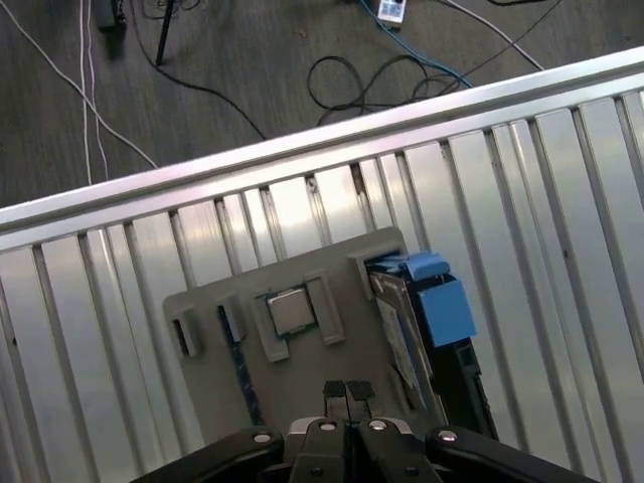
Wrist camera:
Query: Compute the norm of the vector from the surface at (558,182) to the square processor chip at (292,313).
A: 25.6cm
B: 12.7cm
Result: A: 25.6cm
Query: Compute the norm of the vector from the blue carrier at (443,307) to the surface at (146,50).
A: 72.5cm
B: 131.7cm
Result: B: 131.7cm
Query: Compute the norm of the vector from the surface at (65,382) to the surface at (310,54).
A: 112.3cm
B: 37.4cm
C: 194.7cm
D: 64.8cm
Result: A: 112.3cm
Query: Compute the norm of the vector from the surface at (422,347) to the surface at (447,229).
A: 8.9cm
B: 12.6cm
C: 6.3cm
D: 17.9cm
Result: D: 17.9cm
